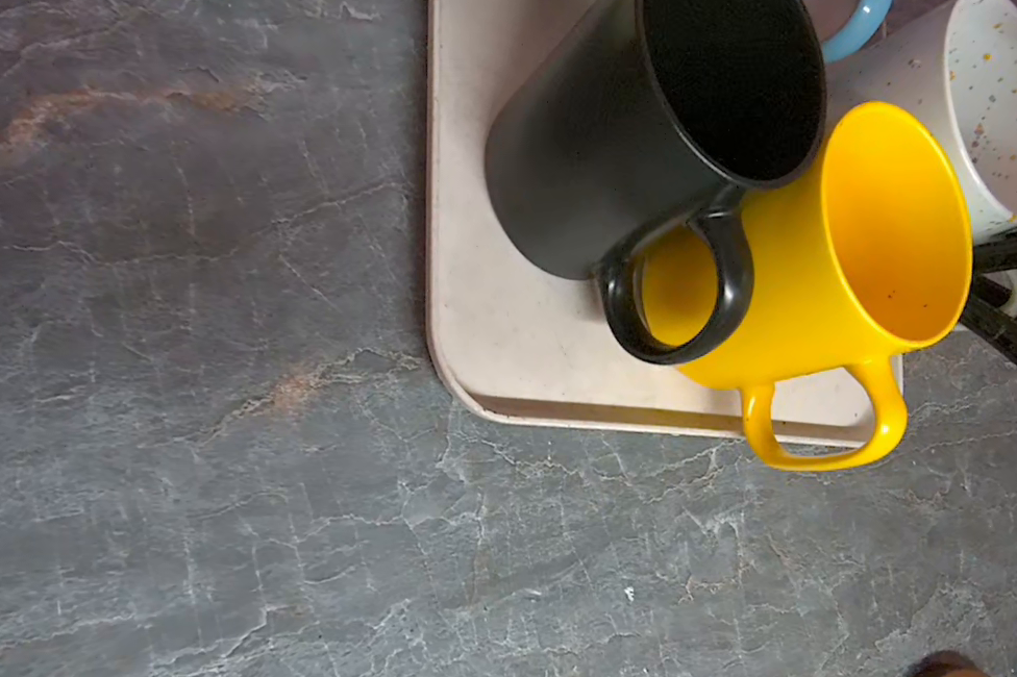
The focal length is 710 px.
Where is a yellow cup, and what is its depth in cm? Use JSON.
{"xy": [831, 277], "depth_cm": 23.0}
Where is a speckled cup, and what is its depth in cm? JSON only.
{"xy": [987, 95], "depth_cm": 31.1}
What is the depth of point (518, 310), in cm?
29.2
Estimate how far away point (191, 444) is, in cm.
23.7
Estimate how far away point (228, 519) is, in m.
0.240
